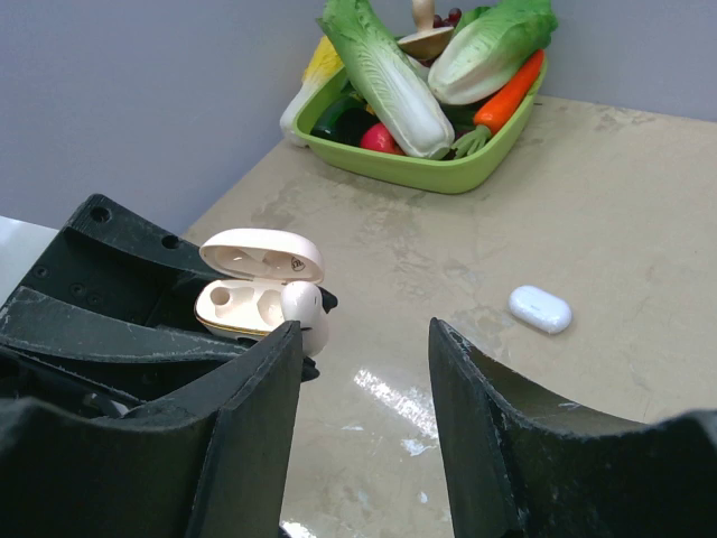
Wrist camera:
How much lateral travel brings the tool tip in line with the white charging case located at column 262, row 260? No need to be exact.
4 cm to the left

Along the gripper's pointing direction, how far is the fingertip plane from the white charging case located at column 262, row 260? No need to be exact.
3 cm

